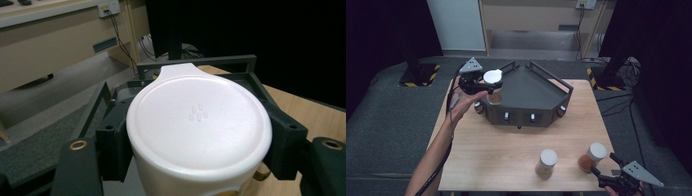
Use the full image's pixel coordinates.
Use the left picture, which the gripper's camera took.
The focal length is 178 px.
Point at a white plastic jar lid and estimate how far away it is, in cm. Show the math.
Location: (198, 122)
Edge pixels: (134, 97), (264, 156)
Size in the image = sqrt((264 - 134)^2 + (156 - 97)^2) = 143 px
Actual size: about 5.8 cm
Distance = focal length * actual size / size in the image = 178 * 5.8 / 143 = 7.2 cm
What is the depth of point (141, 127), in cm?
7.0
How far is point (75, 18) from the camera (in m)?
1.269
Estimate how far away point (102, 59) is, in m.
2.248
